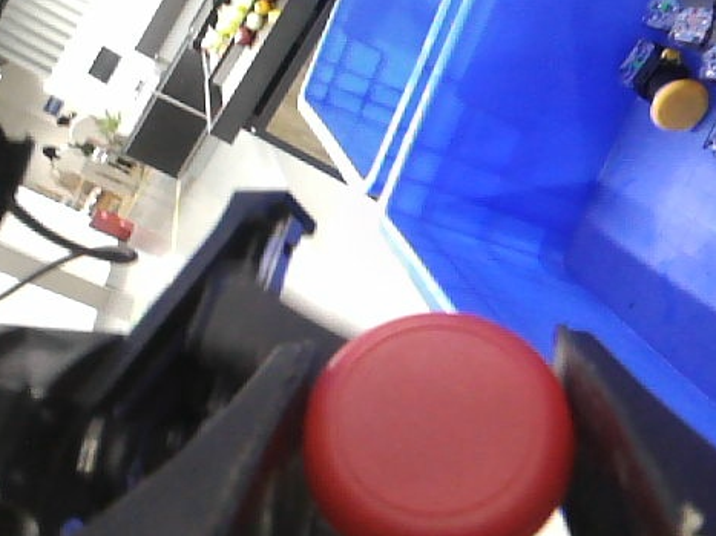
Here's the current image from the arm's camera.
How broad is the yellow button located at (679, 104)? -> 0.036 m
